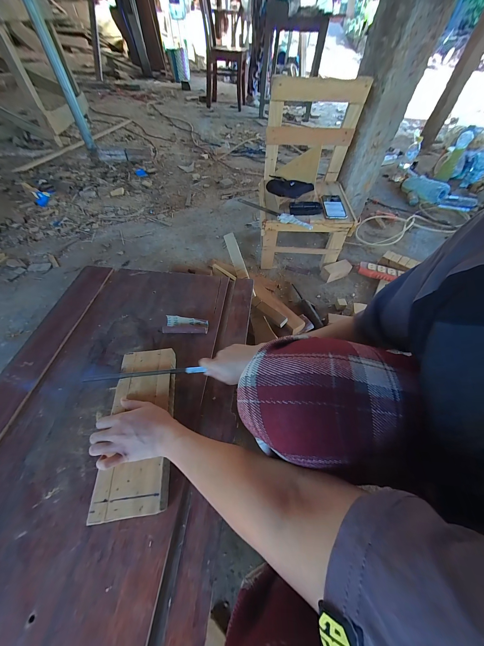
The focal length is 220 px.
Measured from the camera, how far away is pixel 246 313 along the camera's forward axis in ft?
1.944

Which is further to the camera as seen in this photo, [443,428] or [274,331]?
[274,331]

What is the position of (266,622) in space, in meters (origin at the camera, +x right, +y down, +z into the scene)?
(0.015, 0.184, 0.137)

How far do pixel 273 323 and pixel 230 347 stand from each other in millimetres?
307

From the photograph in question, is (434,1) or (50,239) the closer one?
(434,1)

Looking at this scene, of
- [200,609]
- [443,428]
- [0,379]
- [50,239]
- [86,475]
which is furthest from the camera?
[50,239]

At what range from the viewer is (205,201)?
132.2 cm

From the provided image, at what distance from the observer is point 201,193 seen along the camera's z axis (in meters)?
1.397

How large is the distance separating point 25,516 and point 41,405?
183mm

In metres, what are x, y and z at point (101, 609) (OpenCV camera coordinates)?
(-0.188, 0.381, 0.296)

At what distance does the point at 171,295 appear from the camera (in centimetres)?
61.2

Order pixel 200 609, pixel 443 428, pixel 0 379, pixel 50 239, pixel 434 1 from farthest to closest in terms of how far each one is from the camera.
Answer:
pixel 50 239 → pixel 434 1 → pixel 0 379 → pixel 200 609 → pixel 443 428

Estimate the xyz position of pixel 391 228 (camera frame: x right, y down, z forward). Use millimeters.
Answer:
(776, -492, 1156)

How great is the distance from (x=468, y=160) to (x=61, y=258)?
2434 mm

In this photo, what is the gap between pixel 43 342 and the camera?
53.1cm

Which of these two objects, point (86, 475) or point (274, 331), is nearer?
point (86, 475)

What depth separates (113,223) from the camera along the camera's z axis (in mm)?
1178

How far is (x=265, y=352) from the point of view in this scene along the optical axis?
222mm

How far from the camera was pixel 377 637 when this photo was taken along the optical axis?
0.329ft

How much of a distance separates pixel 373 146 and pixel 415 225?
567 millimetres

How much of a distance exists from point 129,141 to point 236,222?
5.409ft

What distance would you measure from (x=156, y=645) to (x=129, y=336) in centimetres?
48.7

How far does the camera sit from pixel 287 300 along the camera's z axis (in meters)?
0.850
